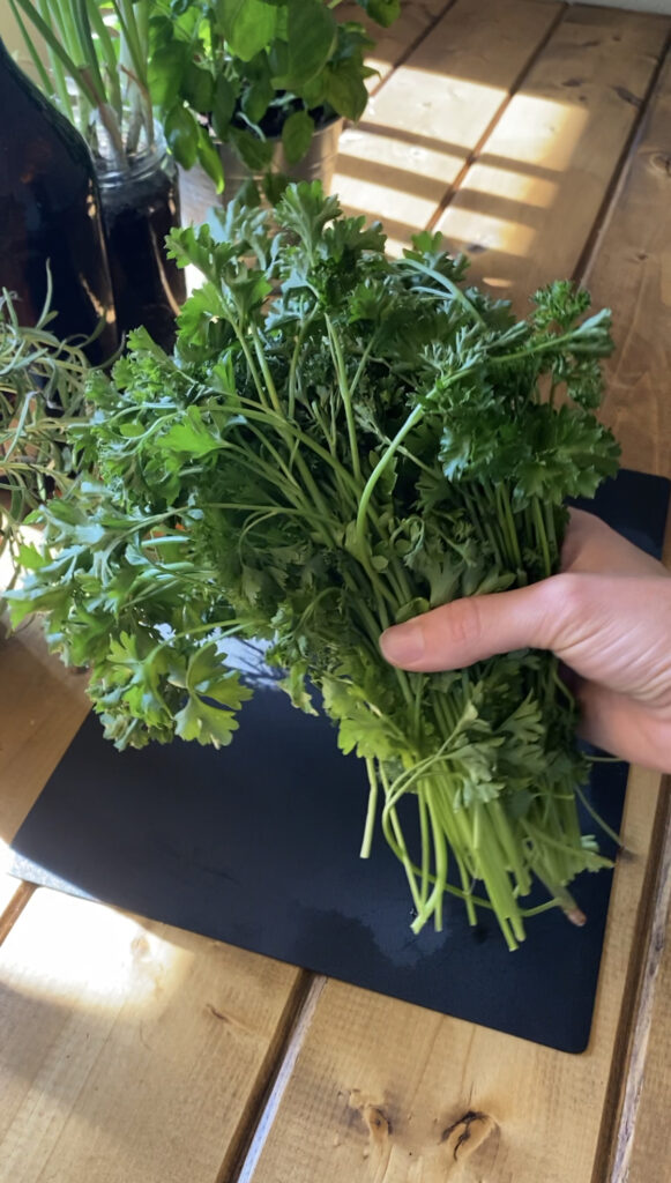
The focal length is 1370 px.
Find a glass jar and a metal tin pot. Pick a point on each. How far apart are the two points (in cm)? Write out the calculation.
Glass jar: pixel (143, 240), depth: about 78.7 cm
Metal tin pot: pixel (239, 175), depth: about 82.8 cm
Gap across the image: about 7.3 cm
Depth gap = 82.8 - 78.7 = 4.1 cm
Straight-line distance = sqrt(gap across the image^2 + depth gap^2) = sqrt(7.3^2 + 4.1^2) = 8.4 cm
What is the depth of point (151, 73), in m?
0.729
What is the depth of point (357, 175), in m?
1.030
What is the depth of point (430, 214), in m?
0.989
